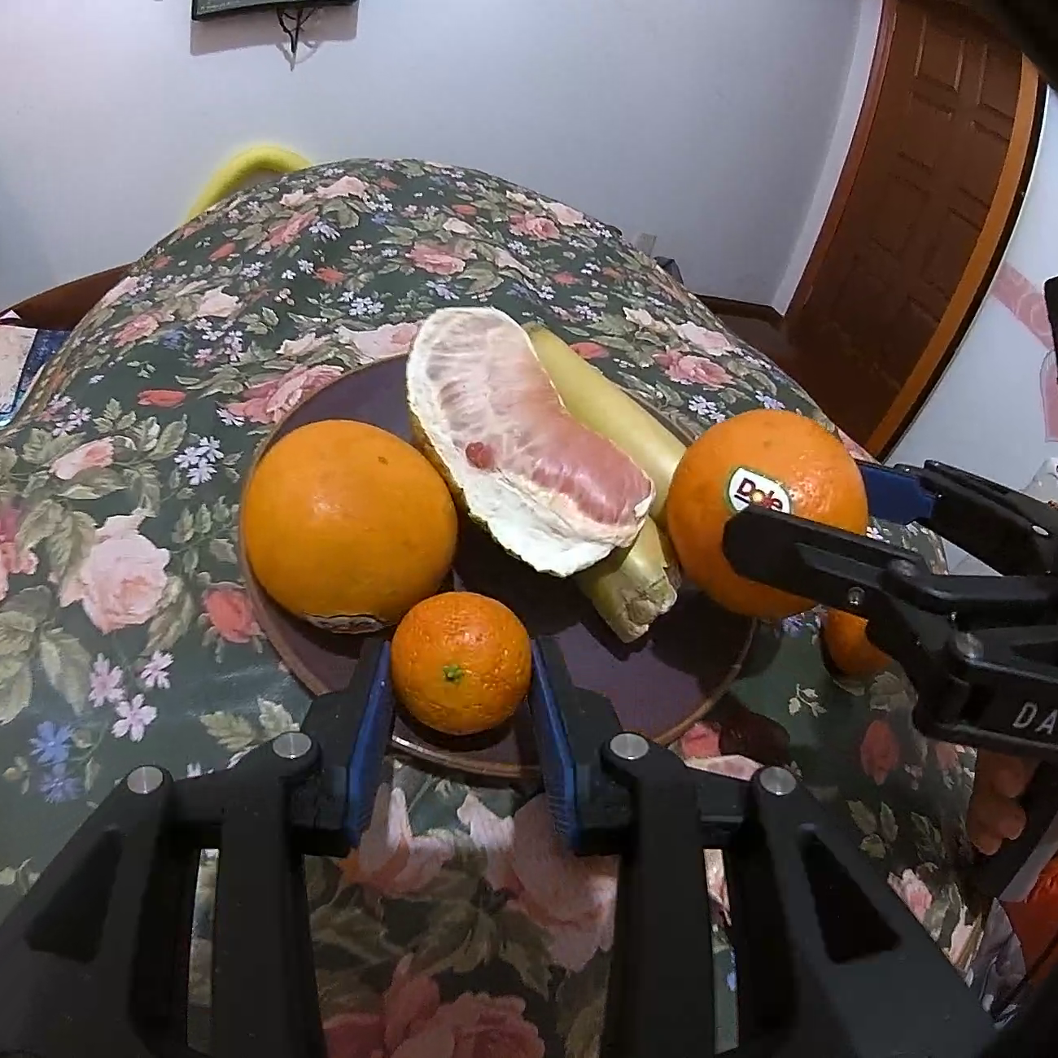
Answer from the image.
[request] Across the image, toward the mandarin, which way does the plate at [706, 699] need to go? Left or right?
A) right
B) left
[reply] B)
[request] So the gripper opens to 20 mm. Is the mandarin too wide for it?
A) Yes
B) No
[reply] A)
